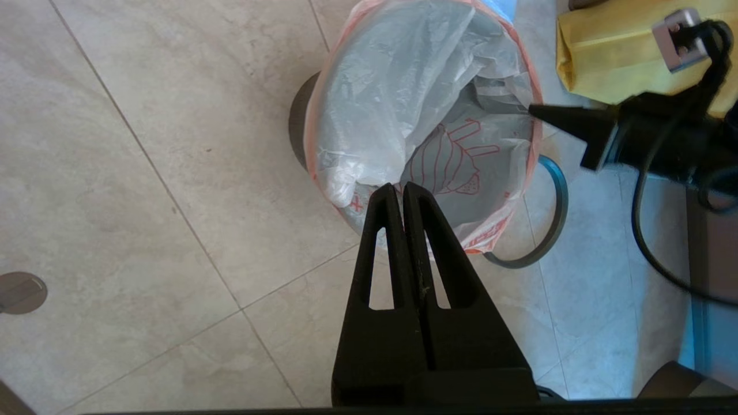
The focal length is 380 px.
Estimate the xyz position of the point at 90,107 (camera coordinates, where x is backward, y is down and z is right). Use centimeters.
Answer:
(-48.9, -13.8, -36.8)

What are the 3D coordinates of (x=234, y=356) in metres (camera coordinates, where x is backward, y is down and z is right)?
(-0.638, 0.248, -0.231)

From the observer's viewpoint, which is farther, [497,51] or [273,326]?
[273,326]

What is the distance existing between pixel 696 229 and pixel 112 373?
4.787 feet

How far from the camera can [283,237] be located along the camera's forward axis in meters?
0.624

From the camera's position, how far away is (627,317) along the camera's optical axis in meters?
1.062

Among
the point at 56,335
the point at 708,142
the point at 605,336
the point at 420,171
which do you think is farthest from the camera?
the point at 605,336

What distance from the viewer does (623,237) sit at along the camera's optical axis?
973mm

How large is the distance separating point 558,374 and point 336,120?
3.311 feet

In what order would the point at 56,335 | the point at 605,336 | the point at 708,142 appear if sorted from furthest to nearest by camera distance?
the point at 605,336
the point at 56,335
the point at 708,142

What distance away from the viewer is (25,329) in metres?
0.515

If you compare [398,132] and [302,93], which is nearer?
[398,132]

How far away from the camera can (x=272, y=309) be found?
2.112ft

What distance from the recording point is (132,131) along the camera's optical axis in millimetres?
513

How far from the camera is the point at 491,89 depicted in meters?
0.412

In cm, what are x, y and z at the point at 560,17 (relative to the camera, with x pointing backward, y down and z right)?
(-73.4, -38.6, 37.7)

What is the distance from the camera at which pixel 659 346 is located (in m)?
1.166

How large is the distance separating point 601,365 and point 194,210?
114.6 cm

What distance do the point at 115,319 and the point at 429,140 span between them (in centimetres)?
52.5

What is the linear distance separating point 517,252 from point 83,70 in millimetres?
831

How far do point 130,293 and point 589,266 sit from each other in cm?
99.7

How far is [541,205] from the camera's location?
831 millimetres

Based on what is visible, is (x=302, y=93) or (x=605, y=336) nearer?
(x=302, y=93)
